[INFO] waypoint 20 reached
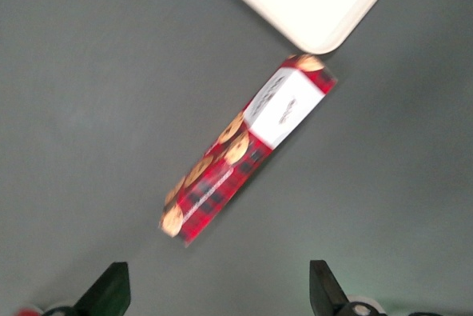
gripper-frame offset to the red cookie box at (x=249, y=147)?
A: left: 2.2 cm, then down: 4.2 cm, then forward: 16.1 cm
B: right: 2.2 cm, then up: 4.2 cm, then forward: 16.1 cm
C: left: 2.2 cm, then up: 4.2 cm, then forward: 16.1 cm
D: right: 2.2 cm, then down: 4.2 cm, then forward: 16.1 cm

B

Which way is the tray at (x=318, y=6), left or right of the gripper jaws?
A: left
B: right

B

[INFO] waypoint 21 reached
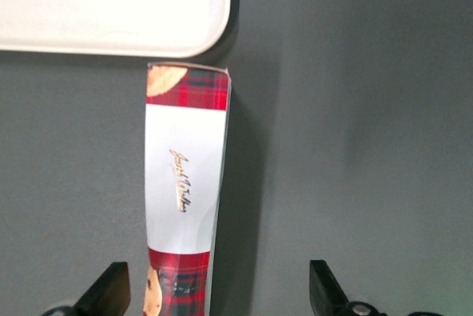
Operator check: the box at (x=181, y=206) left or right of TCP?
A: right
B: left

B

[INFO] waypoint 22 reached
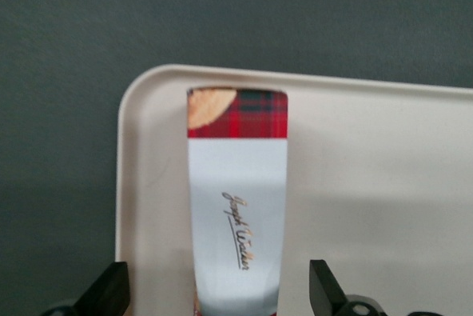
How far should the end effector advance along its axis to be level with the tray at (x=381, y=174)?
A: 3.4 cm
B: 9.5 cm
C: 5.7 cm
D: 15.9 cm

C

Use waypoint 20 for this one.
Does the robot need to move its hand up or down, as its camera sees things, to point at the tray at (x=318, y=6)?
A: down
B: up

B

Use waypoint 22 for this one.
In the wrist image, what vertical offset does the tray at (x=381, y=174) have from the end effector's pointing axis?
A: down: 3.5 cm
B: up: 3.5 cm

B

